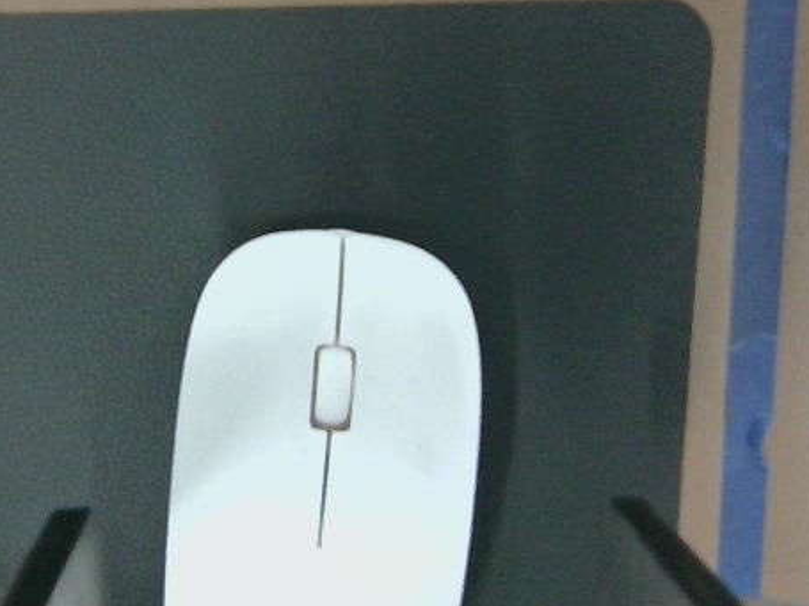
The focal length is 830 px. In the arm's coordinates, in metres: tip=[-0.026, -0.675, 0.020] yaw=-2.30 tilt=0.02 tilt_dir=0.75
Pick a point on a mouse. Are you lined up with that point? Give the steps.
Mouse: at (328, 438)
Where the gripper would land: (343, 521)
Error right in the picture ≈ -0.003 m
Error up in the picture ≈ 0.018 m
Picture right, in the arm's axes = (cos(yaw), sin(yaw)) = (cos(-2.30), sin(-2.30)) = (-0.666, -0.746)
Picture up, in the arm's axes = (-sin(yaw), cos(yaw)) = (0.746, -0.666)
Move = error right · picture right + error up · picture up = -0.003 · (-0.666, -0.746) + 0.018 · (0.746, -0.666) = (0.015, -0.010) m
Goal = tip + move = (-0.026, -0.675) + (0.015, -0.010) = (-0.011, -0.685) m
Distance to move = √(0.015² + (-0.010)²) = 0.018 m
Lined up (within 0.02 m)? 0.018 < 0.02, so yes
